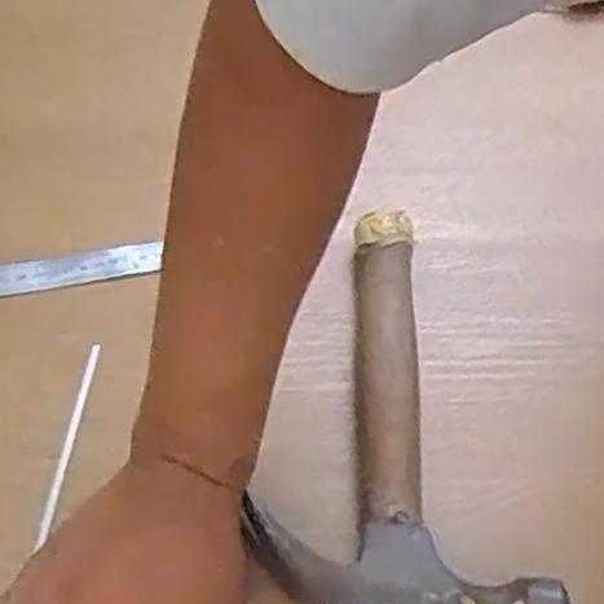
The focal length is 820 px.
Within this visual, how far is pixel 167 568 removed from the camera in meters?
0.343

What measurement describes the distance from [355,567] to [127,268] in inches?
9.81

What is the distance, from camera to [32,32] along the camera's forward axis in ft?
2.562

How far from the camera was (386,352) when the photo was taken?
45.9 cm

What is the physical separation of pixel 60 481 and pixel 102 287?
0.148 metres

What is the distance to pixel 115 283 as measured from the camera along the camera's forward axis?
0.524m

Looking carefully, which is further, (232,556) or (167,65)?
(167,65)

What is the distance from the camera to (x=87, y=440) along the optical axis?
0.435 meters

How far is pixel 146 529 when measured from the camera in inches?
13.60

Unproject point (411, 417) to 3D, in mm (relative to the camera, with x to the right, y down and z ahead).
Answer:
(57, 59, 431)

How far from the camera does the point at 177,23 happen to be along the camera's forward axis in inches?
32.54

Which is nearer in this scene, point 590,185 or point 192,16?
point 590,185

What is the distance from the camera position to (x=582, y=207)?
2.040ft

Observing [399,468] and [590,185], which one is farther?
[590,185]

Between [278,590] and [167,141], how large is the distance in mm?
529

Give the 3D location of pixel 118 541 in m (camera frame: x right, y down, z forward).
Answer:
(-0.075, 0.097, 0.339)

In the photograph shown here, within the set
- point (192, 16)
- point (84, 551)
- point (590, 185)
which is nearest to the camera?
point (84, 551)

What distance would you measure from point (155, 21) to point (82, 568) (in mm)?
623

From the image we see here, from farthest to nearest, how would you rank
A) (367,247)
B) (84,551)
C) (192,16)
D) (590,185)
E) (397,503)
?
(192,16)
(590,185)
(367,247)
(397,503)
(84,551)

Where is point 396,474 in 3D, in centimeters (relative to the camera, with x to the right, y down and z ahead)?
(4.6, 8.4, 40.9)

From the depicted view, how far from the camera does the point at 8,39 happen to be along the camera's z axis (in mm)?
777

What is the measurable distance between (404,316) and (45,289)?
8.85 inches
